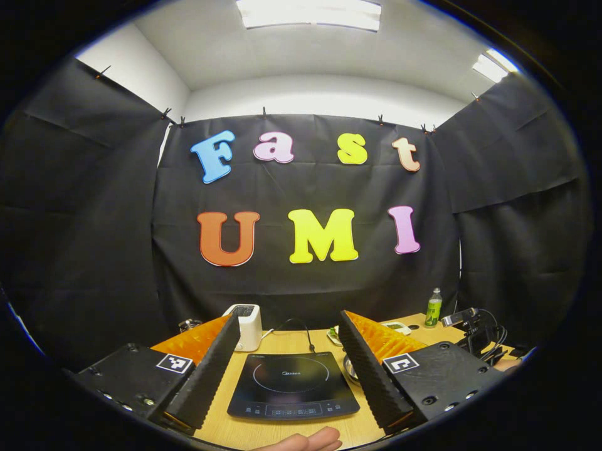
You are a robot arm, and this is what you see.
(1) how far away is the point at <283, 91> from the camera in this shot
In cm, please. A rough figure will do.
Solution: The camera sees the point at <283, 91> at a depth of 125 centimetres.
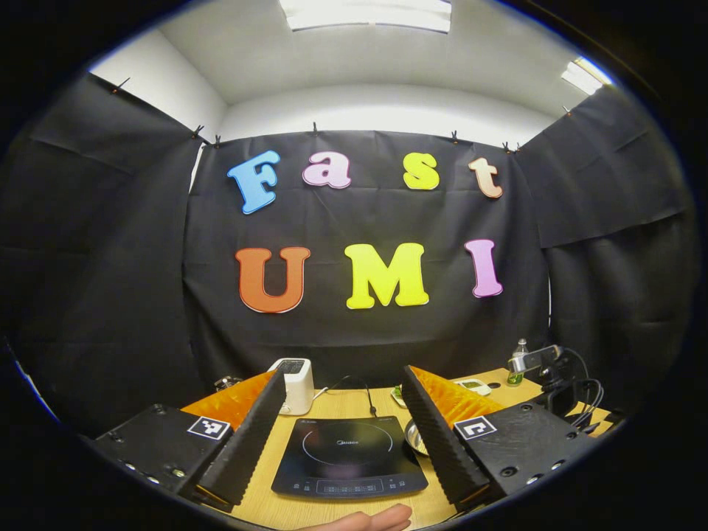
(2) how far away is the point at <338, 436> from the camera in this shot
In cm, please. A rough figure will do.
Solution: The camera sees the point at <338, 436> at a depth of 39 centimetres.
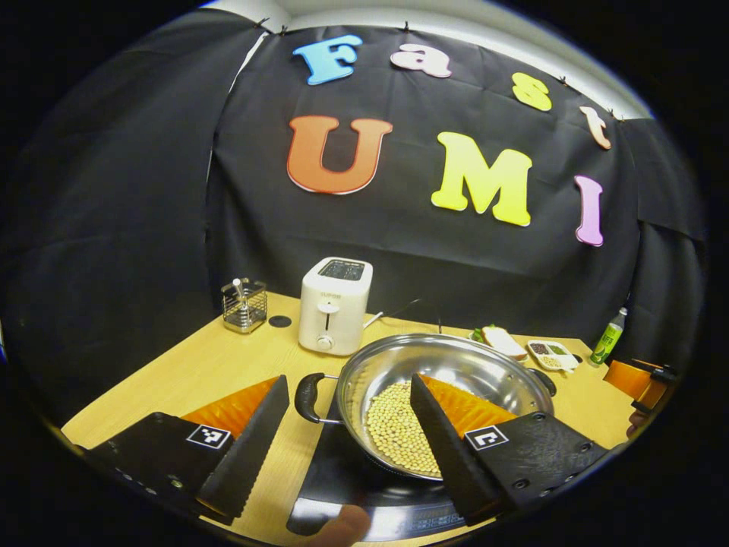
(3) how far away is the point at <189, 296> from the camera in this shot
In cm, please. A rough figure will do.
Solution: The camera sees the point at <189, 296> at a depth of 78 centimetres.
